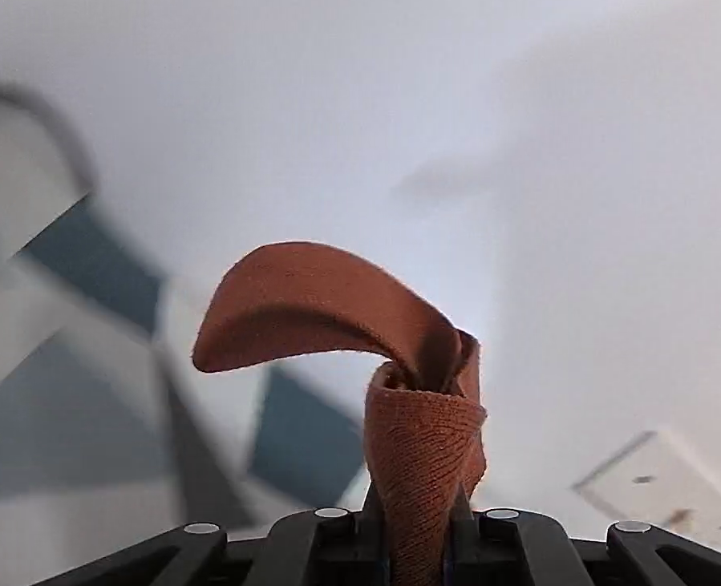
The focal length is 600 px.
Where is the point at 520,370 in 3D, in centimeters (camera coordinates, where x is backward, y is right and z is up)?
(-45.7, 12.6, -6.1)

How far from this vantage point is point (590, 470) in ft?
1.639

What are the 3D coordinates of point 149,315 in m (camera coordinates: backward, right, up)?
(-0.388, -0.143, -0.013)

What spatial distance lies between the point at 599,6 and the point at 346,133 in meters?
0.187

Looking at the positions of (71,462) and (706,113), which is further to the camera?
(706,113)

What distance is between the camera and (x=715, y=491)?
509 mm

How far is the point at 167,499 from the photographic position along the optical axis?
0.968ft

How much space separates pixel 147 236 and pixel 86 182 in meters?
0.063

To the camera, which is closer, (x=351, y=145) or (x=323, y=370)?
(x=351, y=145)

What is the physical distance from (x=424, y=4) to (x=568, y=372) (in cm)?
29.8

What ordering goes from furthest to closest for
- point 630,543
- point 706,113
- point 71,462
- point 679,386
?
point 679,386
point 706,113
point 71,462
point 630,543

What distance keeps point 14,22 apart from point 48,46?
0.038 meters

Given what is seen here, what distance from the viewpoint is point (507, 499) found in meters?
0.516

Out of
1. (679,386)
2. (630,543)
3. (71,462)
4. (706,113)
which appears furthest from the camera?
(679,386)

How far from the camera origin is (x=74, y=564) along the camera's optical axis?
0.757 feet

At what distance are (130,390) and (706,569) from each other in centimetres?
32.2

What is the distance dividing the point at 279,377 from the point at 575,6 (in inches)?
13.10

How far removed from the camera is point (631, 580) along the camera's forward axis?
7.5cm

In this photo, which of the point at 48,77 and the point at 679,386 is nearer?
the point at 48,77

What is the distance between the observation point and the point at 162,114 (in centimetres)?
38.2

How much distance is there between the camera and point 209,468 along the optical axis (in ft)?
1.088

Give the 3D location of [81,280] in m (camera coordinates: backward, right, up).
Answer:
(-0.363, -0.183, 0.011)

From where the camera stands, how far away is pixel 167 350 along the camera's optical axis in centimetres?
37.7
